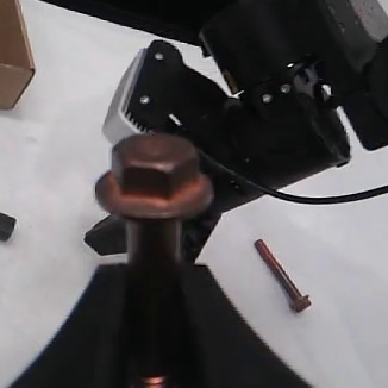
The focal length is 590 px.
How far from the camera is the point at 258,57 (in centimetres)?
31.6

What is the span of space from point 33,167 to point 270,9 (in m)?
0.23

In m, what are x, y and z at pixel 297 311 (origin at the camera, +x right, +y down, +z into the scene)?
(0.091, 0.104, 0.545)

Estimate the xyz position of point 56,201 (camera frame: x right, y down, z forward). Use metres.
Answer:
(-0.107, 0.006, 0.451)

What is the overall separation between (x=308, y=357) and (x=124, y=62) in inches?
12.98

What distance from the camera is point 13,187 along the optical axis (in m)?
0.43

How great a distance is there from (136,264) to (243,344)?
2.5 cm

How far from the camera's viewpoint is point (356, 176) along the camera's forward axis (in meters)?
0.75

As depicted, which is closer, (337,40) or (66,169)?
(337,40)

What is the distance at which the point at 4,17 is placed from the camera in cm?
48.1

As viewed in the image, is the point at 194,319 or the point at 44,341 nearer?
the point at 194,319

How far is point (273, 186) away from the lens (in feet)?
1.13

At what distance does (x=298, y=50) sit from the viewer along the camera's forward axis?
0.31 metres

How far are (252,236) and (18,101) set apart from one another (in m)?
0.25

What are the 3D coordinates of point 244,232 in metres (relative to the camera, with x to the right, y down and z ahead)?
(0.047, 0.036, 0.564)

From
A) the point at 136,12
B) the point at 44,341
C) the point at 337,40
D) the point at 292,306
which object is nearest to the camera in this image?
the point at 337,40

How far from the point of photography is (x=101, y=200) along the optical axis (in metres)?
0.10

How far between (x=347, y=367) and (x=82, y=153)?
0.30m

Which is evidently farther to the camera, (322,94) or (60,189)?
(60,189)

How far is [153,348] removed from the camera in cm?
11.1

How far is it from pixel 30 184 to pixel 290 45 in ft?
0.76

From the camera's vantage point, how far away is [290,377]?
80mm

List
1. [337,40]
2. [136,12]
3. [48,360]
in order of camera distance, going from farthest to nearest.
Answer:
[136,12] → [337,40] → [48,360]
